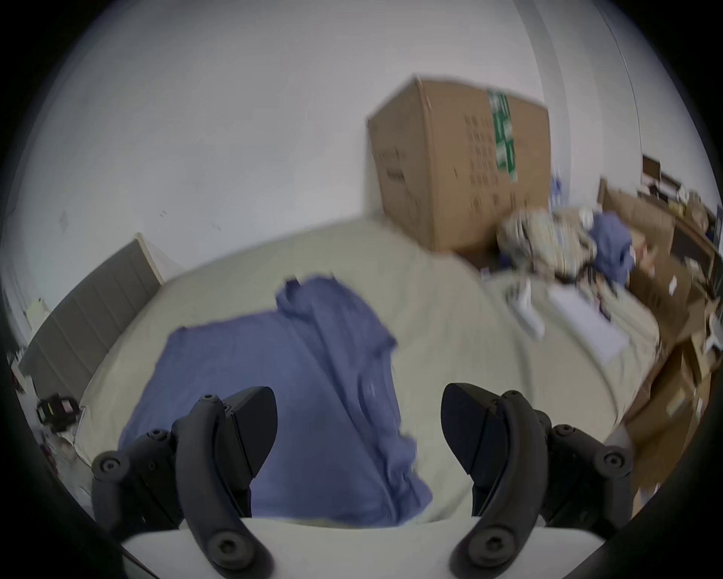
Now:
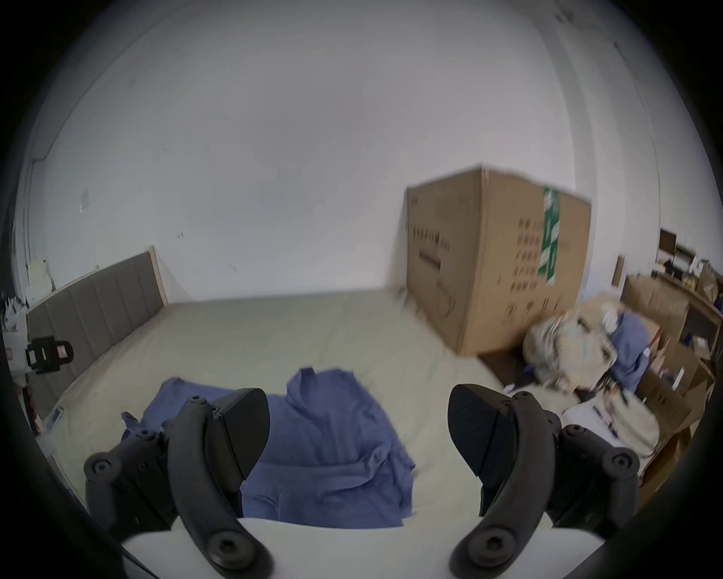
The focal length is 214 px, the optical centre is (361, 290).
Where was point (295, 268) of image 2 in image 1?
[275, 213]
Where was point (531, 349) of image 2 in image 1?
[504, 238]
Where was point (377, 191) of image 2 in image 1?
[339, 127]
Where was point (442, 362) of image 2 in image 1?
[418, 259]
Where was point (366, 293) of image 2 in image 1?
[345, 221]
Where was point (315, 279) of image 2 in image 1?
[295, 219]
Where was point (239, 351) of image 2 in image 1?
[234, 290]
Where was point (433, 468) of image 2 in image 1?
[417, 341]
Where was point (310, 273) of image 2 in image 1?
[289, 215]
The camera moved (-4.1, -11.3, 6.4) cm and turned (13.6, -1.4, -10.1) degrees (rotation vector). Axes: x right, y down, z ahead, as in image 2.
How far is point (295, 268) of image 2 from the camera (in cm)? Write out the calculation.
In image 1: (275, 213)
Lens distortion: too large to triangulate
Depth ≈ 104.2 cm
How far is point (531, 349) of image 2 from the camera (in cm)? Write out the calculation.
In image 1: (504, 238)
Lens distortion: too large to triangulate
Depth ≈ 43.9 cm
